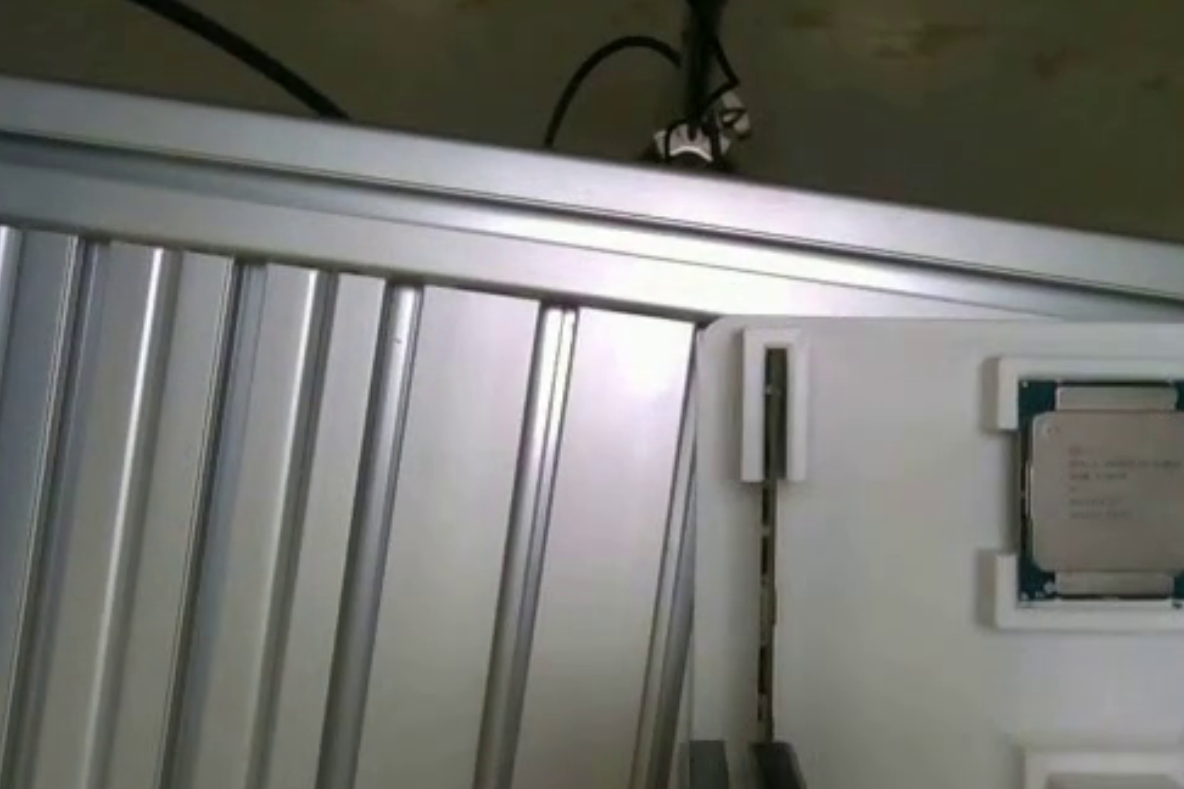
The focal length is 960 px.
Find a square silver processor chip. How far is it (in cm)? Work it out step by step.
Pixel: (1117, 476)
Opposite edges: (1117, 410), (1117, 571)
Apparent size = 571 − 410 = 161 px
Physical size ≈ 3.7 cm
Distance from the camera = focal length × physical size / apparent size = 960 × 3.7 / 161 = 22.1 cm
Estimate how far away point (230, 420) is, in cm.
24.0
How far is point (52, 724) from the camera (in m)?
0.235
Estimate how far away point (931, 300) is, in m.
0.241
